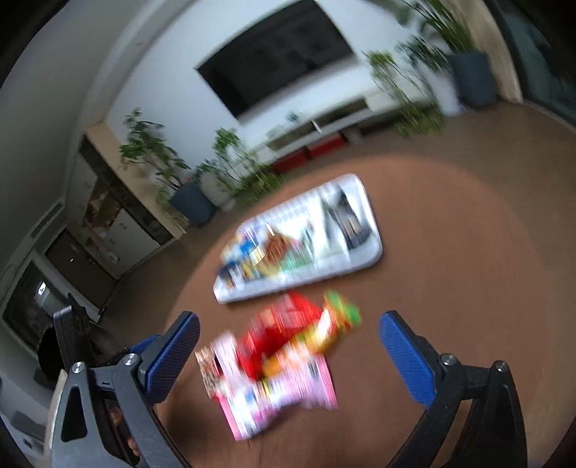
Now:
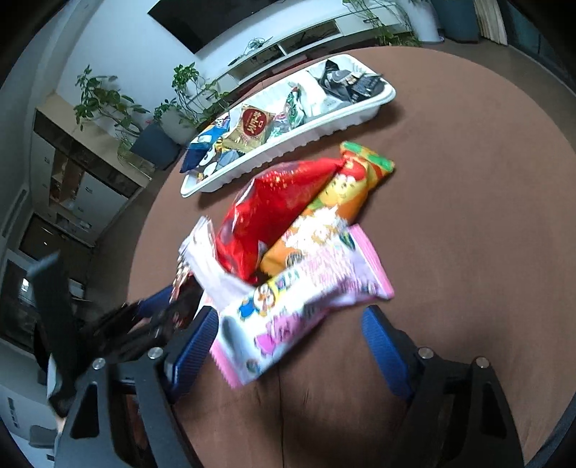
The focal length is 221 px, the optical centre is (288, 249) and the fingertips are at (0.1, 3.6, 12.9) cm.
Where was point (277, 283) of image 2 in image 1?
[267, 384]
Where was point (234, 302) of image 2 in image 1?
[242, 388]
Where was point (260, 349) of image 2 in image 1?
[254, 419]
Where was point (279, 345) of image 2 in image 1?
[265, 420]
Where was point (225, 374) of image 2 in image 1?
[232, 429]
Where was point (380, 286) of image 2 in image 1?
[328, 402]
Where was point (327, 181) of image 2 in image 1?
[310, 324]
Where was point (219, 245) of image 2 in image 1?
[238, 357]
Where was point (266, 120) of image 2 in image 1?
[284, 246]
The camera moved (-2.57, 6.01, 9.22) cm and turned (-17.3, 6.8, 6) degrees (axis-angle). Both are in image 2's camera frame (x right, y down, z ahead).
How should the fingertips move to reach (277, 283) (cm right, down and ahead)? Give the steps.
Match in image 1: (267, 384)
Lens distortion: too large to triangulate
Depth ≈ 12.4 cm
Right of the camera = (x - centre x) * depth / focal length = (277 - 288) * 12.4 / 221 = -0.6 cm
Down from the camera = (y - centre y) * depth / focal length = (283 - 249) * 12.4 / 221 = 1.9 cm
From the fingertips = (right, down, depth) - fingertips = (-0.6, 1.9, 12.4) - (0.1, 3.6, 12.9) = (-0.7, -1.7, -0.5) cm
Between the fingers? no
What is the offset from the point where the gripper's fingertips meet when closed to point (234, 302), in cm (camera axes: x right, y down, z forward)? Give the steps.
Match in image 1: (242, 388)
Lens distortion: too large to triangulate
Depth ≈ 13.1 cm
Right of the camera ≈ -3.3 cm
Down from the camera ≈ 3.3 cm
From the fingertips = (right, down, depth) - fingertips = (-3.3, 3.3, 13.1) - (0.1, 3.6, 12.9) = (-3.4, -0.3, 0.2) cm
Between the fingers? maybe
